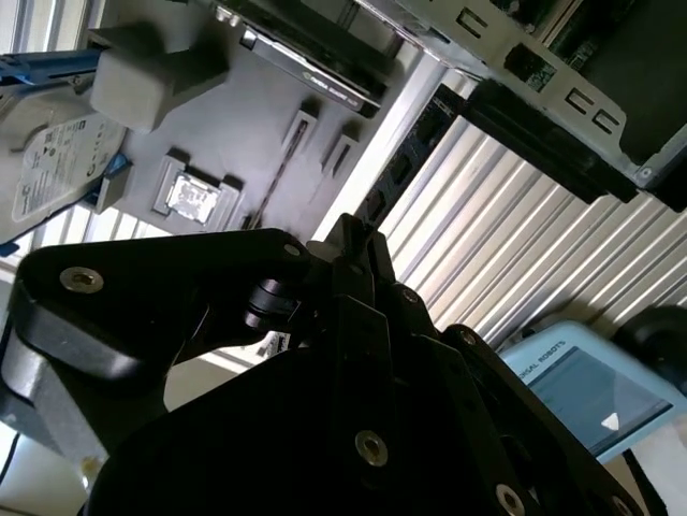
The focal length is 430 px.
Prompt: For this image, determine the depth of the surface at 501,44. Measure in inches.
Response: 6.1 inches

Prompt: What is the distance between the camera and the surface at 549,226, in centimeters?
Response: 37.8 centimeters

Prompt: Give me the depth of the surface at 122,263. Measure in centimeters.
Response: 8.0 centimeters

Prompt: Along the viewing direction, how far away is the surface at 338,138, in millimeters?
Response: 335 millimeters

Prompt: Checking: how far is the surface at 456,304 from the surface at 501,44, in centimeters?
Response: 29.8 centimeters

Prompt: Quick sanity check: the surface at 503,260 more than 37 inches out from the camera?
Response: No

